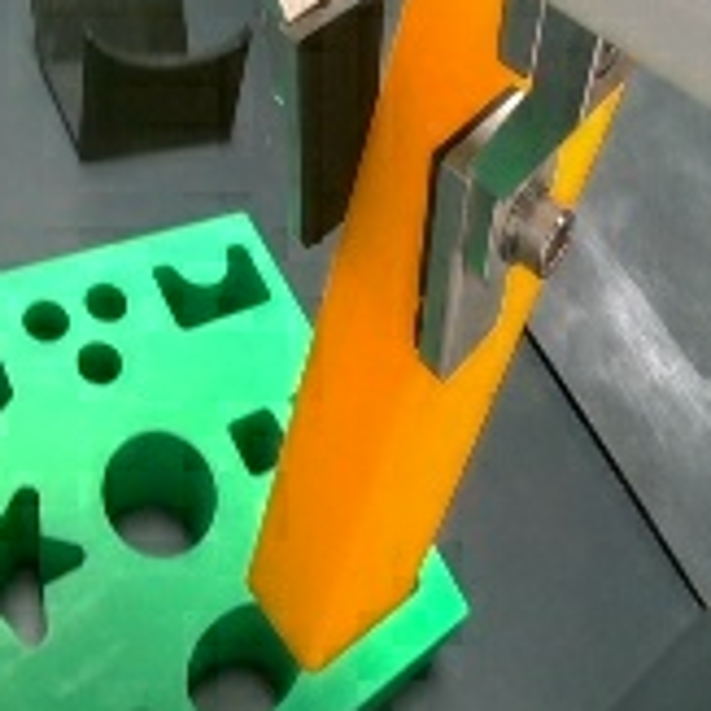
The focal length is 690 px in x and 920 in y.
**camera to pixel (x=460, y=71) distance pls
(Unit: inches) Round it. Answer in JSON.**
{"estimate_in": 5}

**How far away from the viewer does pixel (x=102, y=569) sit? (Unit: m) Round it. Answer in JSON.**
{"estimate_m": 0.29}

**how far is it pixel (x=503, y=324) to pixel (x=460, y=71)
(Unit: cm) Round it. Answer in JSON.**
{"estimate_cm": 5}

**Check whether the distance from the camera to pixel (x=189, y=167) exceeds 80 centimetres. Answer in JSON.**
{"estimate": false}

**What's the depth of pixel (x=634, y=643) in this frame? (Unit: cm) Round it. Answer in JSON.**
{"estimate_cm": 44}

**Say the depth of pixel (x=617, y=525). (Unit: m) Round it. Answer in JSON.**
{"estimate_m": 0.49}

